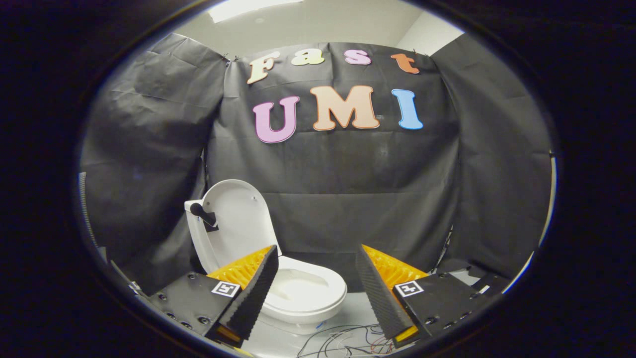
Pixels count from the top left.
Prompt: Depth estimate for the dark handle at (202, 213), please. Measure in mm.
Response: Approx. 407 mm

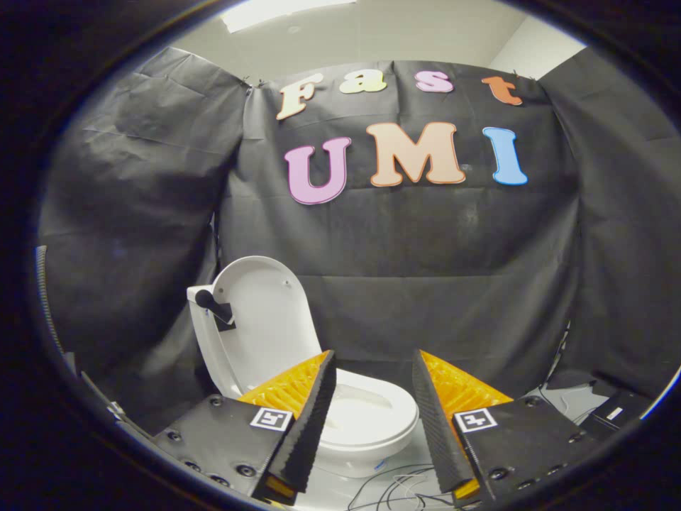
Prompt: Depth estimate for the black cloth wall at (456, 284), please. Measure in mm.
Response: Approx. 716 mm

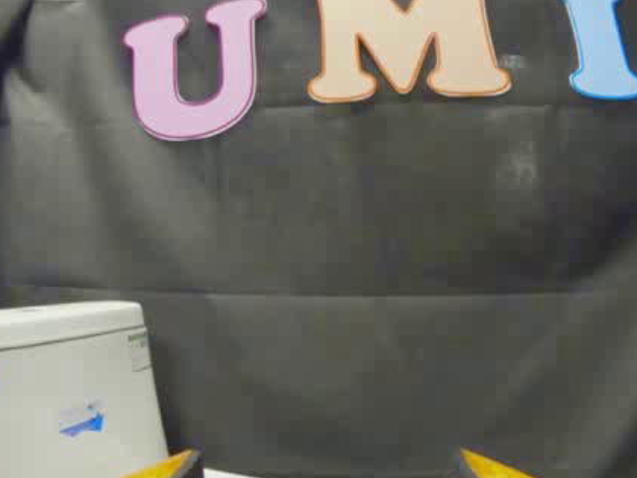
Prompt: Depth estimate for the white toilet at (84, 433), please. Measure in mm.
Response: Approx. 511 mm

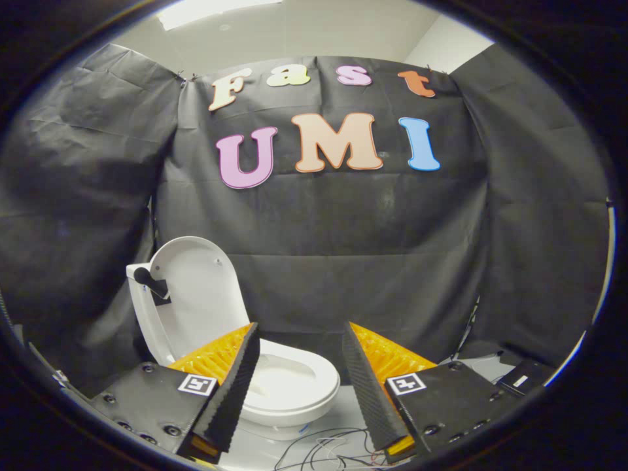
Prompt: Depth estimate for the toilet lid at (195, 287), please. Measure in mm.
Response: Approx. 515 mm

